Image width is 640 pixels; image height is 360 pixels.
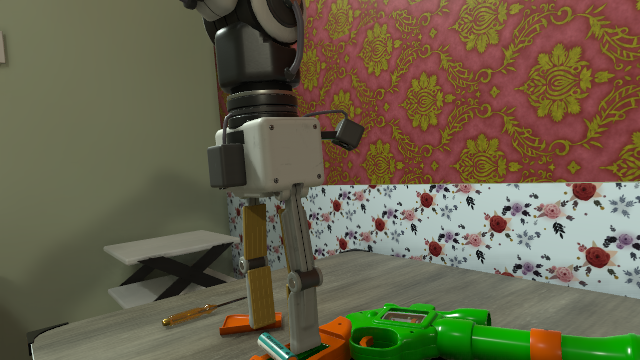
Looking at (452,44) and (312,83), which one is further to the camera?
(312,83)

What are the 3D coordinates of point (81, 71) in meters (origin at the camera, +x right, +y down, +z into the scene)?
(-0.700, -0.319, 1.201)

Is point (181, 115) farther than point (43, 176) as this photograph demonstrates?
Yes

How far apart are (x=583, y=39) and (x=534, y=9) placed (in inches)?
3.37

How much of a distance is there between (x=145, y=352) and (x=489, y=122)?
1.932ft

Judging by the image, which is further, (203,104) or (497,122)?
(203,104)

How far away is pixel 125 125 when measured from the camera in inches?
50.06

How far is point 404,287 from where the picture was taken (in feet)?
2.047

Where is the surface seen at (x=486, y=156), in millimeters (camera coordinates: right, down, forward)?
(274, -39, 672)

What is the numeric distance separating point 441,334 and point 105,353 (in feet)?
1.234

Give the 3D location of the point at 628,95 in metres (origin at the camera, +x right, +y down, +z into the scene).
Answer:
(0.388, -0.106, 0.514)

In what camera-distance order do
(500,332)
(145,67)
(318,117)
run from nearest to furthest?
(500,332) < (318,117) < (145,67)

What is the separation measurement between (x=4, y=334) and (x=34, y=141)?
20.45 inches

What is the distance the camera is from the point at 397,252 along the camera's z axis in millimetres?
846

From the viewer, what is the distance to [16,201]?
3.617ft

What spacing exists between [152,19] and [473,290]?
4.139ft

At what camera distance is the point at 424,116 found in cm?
76.2

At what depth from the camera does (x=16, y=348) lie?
1097 millimetres

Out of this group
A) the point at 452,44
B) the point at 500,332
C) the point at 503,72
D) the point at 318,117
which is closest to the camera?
the point at 500,332

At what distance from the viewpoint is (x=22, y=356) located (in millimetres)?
1105

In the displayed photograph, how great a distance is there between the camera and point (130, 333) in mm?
527

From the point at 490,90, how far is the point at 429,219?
257 millimetres

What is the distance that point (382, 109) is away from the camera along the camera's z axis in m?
0.843
